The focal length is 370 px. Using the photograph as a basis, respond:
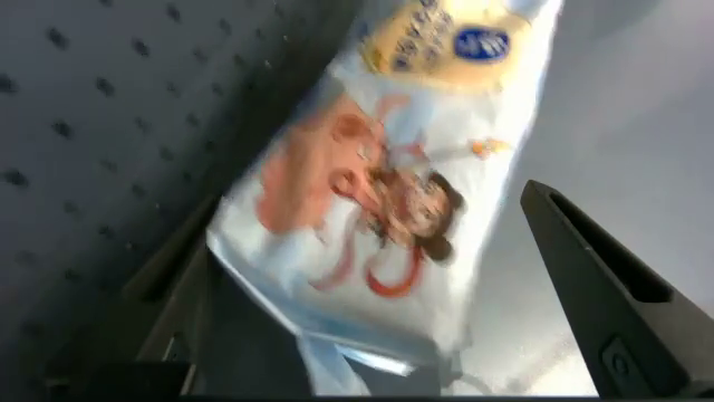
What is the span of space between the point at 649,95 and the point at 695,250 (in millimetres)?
99

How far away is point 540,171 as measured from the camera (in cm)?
21.0

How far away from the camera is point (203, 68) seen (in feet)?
0.675

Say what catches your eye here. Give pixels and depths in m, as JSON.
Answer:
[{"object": "pack", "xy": [378, 211], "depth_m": 0.096}]

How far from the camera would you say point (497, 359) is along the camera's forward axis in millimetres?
170

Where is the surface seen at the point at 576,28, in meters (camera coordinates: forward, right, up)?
(0.254, 0.153, 0.125)

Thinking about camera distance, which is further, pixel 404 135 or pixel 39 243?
pixel 39 243

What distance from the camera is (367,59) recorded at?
12.7 centimetres

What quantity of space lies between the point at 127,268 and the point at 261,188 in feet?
0.457

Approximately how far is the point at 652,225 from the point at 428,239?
0.166m

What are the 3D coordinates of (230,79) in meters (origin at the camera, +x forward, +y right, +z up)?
(0.226, -0.078, 0.079)

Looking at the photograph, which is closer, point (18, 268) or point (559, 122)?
point (18, 268)

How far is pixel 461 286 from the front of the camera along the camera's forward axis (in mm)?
87

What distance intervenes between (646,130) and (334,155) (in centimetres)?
20.9

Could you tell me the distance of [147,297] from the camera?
80 mm

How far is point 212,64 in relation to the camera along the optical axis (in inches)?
8.30

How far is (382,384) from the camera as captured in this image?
172 millimetres

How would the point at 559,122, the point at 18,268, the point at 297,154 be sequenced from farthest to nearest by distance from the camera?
the point at 559,122
the point at 18,268
the point at 297,154
